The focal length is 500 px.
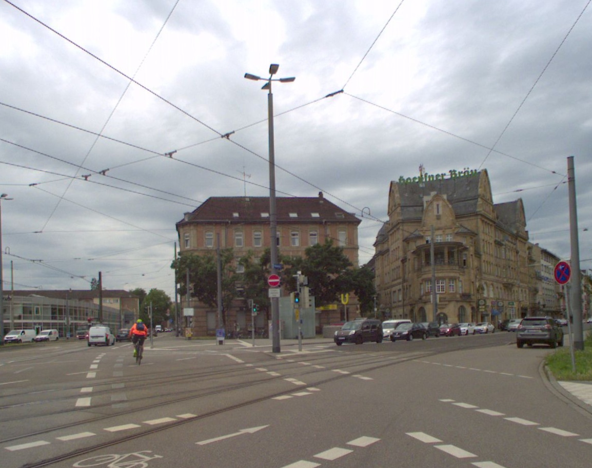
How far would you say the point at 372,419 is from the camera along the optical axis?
728cm

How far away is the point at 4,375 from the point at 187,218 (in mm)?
54577

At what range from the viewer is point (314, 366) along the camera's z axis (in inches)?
643

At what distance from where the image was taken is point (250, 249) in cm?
6811

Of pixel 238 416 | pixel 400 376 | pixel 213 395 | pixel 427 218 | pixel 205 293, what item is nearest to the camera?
pixel 238 416

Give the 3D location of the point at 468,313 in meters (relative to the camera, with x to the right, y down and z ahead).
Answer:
(24.99, 11.65, 74.54)

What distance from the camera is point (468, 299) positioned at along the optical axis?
74046 mm

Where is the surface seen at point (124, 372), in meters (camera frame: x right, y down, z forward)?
(-5.60, 4.38, 15.24)

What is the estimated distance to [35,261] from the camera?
27.9 meters

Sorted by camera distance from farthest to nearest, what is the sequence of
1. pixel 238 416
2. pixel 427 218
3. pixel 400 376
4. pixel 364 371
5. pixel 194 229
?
pixel 427 218 > pixel 194 229 > pixel 364 371 > pixel 400 376 > pixel 238 416

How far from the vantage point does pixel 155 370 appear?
51.6 ft

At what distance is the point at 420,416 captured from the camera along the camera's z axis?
755cm

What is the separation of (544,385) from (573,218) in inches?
418

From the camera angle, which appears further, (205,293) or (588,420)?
(205,293)

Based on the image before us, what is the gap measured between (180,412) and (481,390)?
255 inches

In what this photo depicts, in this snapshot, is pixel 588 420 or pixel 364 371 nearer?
pixel 588 420

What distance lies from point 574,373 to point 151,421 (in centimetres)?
1055

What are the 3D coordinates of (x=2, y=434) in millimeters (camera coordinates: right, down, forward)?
(-3988, 2639, 6089)

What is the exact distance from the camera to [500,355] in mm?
20694

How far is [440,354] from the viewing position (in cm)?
2105

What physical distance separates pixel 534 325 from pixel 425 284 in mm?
46059

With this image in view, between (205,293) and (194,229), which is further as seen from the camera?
(194,229)

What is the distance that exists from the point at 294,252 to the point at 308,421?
6226cm
